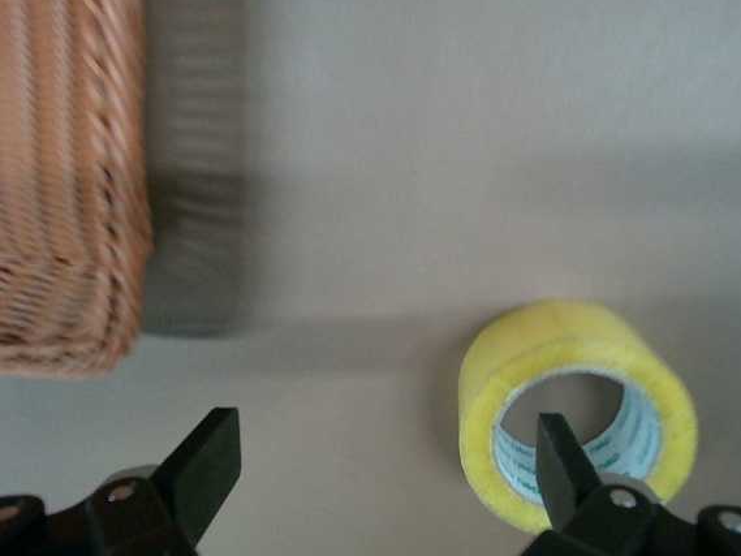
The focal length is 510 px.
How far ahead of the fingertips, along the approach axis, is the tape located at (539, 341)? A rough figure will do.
Still 7 cm.

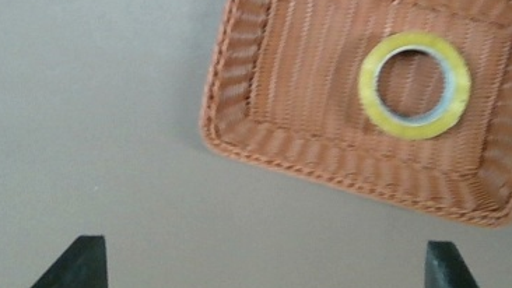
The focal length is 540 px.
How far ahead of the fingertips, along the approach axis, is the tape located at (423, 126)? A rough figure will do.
Still 42 cm.

